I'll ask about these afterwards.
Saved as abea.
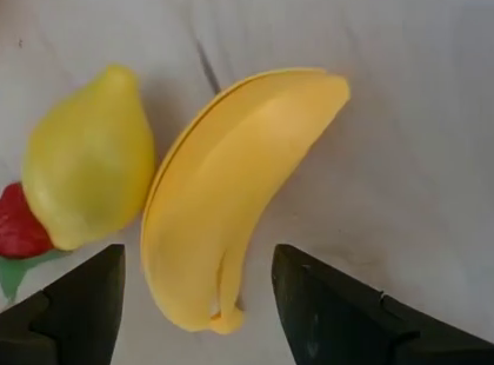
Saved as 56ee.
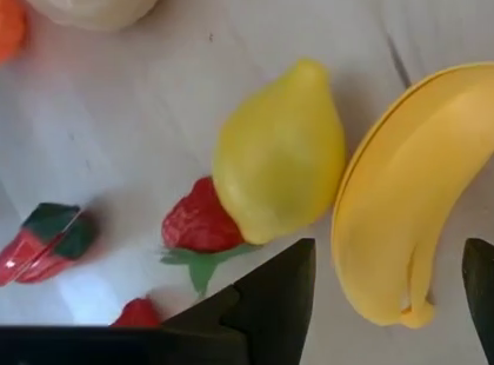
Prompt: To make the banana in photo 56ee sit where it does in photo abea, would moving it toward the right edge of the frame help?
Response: no

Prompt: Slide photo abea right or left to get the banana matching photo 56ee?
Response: right

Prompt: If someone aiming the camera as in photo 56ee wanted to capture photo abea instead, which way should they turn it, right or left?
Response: right

